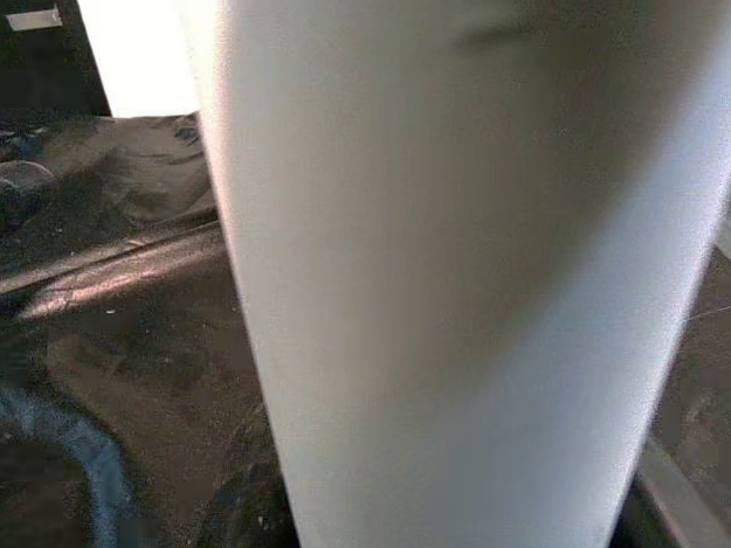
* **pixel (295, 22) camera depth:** 5.3 cm.
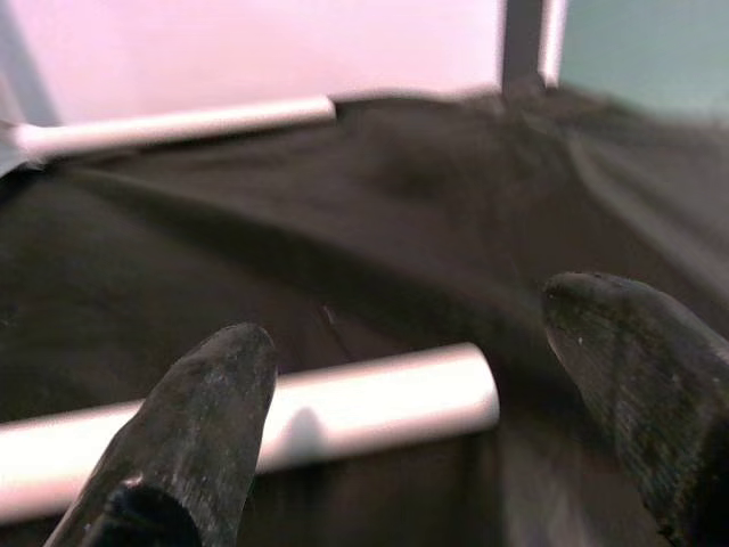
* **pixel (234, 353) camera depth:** 8.3 cm.
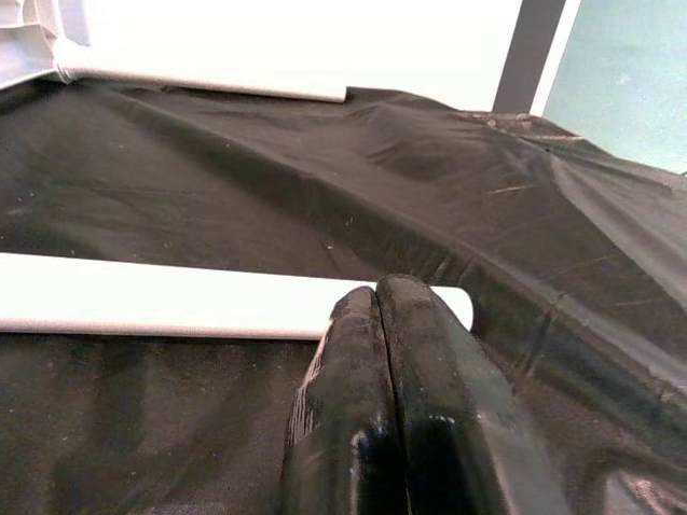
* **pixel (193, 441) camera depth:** 14.3 cm.
